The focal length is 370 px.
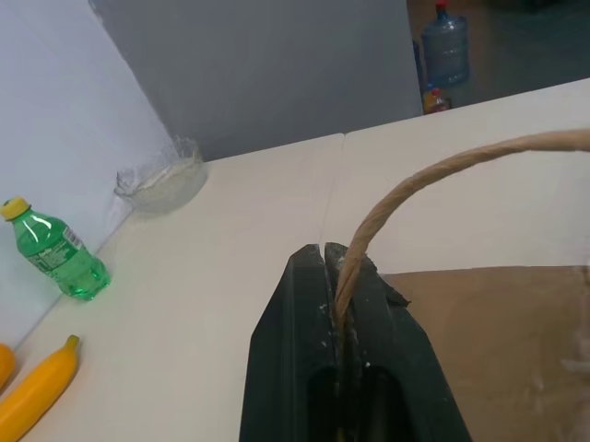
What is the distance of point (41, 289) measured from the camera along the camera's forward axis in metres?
0.522

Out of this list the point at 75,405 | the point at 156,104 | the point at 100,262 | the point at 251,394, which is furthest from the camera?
the point at 156,104

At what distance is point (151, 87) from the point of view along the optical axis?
2.651ft

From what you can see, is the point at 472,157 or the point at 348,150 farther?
the point at 348,150

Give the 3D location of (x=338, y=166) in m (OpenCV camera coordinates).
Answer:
(0.064, -0.084, 0.544)

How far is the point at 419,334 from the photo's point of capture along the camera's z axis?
0.205 ft

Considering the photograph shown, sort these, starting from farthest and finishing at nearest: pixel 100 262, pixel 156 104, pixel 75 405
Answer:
pixel 156 104, pixel 100 262, pixel 75 405

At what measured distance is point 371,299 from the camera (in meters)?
0.067

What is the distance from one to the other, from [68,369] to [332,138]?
0.492 m

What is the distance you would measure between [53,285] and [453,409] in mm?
620

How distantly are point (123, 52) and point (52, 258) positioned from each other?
52.7 centimetres

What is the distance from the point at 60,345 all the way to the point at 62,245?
4.98 inches

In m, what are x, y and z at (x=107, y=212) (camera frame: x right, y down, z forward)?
(-0.334, -0.018, 0.641)

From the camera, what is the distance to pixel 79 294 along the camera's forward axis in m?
0.497

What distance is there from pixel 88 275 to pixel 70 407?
7.11 inches

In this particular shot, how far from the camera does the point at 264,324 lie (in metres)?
0.068

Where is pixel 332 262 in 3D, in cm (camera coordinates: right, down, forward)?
(0.8, 0.9, 7.6)

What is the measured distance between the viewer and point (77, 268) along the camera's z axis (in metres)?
0.477

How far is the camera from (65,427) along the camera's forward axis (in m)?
0.347

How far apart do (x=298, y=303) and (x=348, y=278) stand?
0.011 meters

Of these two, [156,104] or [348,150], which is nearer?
[348,150]

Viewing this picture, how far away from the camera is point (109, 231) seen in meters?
0.637
